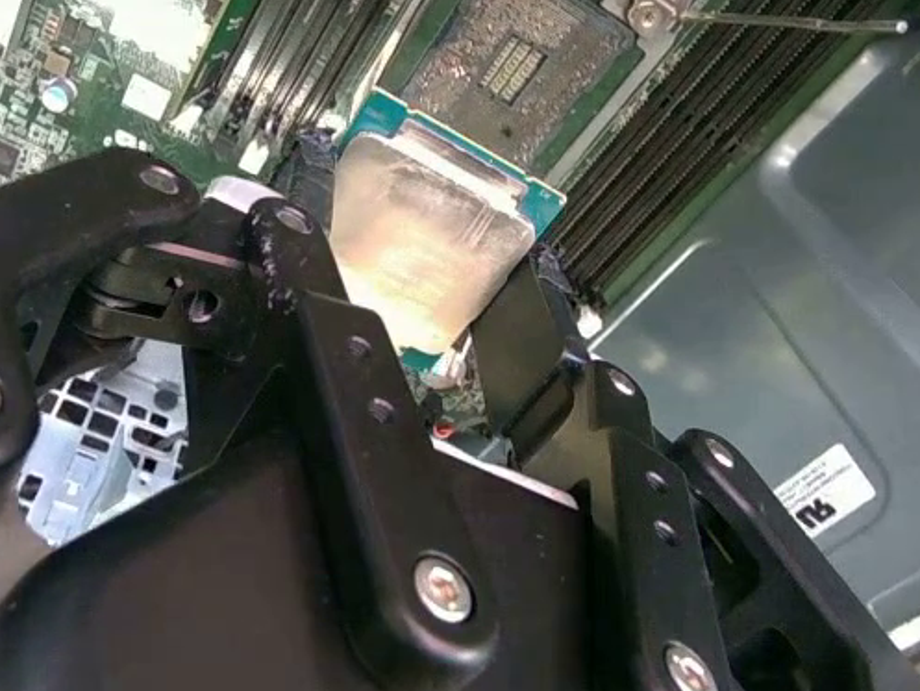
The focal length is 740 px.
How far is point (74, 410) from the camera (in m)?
0.30
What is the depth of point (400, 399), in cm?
8.2
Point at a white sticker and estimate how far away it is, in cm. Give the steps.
Pixel: (828, 489)
Endpoints: (807, 467), (845, 517)
Size in the image = √((845 − 807)² + (517 − 467)²) = 63 px
True size ≈ 1.4 cm
Distance from the camera = focal length × true size / size in the image = 740 × 1.4 / 63 = 16.4 cm
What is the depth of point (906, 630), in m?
0.14
